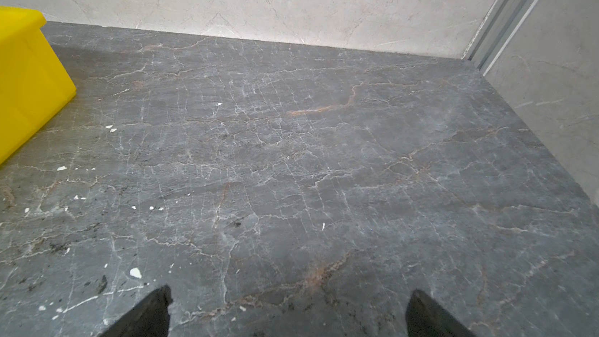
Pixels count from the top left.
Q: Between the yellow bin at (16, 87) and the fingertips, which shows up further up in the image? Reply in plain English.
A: In the image, the yellow bin at (16, 87) appears further up.
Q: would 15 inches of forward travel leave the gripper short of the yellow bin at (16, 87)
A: no
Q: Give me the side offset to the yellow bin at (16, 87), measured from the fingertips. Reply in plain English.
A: From here, 9.2 inches to the left.
